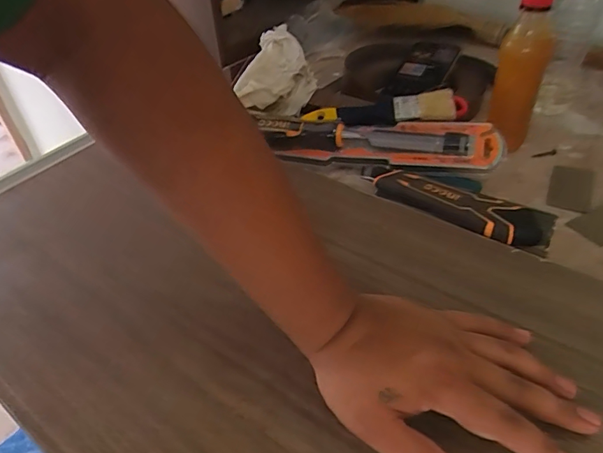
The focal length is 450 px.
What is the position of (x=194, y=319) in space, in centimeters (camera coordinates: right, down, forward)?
(-8.7, 7.5, 36.2)

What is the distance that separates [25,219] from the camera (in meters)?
0.48

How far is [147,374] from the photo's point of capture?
0.33 metres

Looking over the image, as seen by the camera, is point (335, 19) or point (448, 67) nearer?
point (448, 67)

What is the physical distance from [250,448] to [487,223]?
0.28 meters

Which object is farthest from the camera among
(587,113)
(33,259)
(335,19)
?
(335,19)

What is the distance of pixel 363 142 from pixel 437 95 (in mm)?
105

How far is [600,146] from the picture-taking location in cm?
56.3

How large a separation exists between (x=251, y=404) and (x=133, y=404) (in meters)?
0.08

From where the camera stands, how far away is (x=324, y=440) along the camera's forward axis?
28.5 centimetres

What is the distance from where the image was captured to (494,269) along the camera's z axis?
1.211 feet

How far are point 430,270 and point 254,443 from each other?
0.19m

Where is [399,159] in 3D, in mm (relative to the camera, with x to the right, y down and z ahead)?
(114, -77, 517)

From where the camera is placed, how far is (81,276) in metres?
0.41

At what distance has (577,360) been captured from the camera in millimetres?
311

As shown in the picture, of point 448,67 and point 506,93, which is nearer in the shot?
point 506,93

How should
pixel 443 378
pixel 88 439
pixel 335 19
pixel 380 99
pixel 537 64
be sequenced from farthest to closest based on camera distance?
pixel 335 19 → pixel 380 99 → pixel 537 64 → pixel 88 439 → pixel 443 378

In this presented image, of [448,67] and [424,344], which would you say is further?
[448,67]

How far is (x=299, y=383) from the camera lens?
1.026 ft

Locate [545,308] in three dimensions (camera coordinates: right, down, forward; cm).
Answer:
(18.9, 6.3, 34.4)

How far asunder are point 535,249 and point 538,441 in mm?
191

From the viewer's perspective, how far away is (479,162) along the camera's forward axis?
1.602 ft

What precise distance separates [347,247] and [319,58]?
1.720 ft
